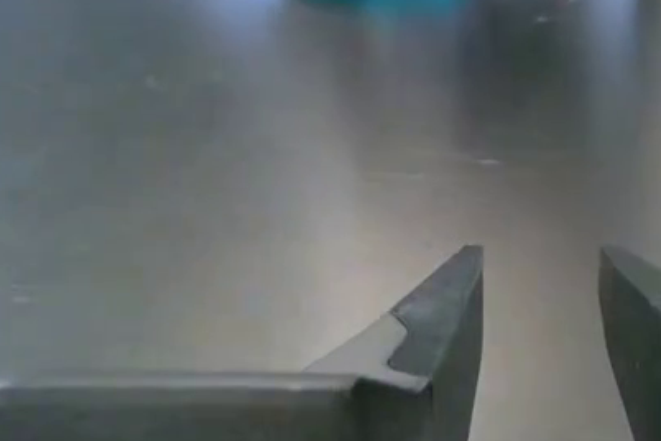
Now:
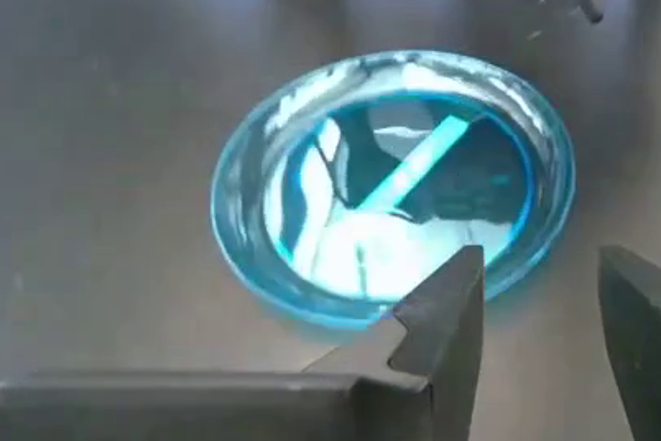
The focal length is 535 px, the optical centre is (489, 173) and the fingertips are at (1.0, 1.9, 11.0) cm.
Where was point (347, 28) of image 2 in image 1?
[363, 25]
